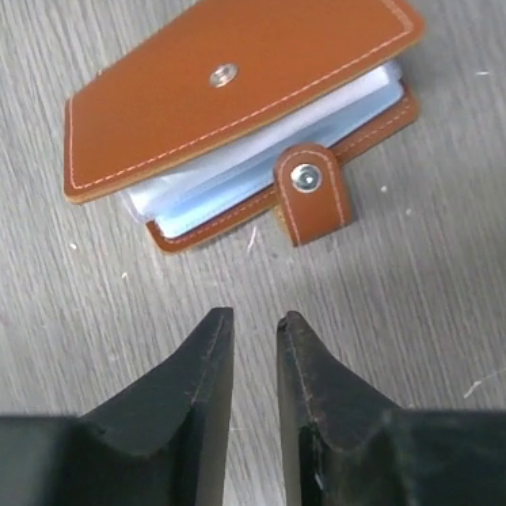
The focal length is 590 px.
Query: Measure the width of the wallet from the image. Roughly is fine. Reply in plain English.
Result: Looks like 10 cm.
